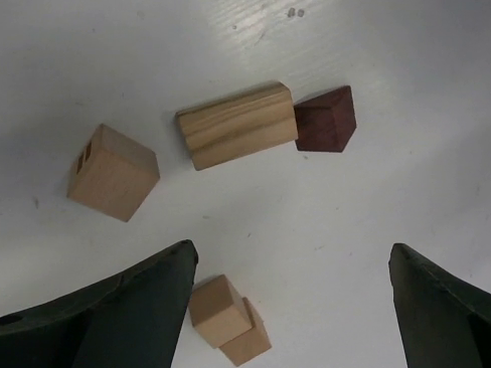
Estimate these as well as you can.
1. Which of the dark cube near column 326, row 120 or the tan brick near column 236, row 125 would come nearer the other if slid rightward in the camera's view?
the tan brick
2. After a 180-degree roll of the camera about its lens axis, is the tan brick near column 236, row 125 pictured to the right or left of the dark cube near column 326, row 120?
right
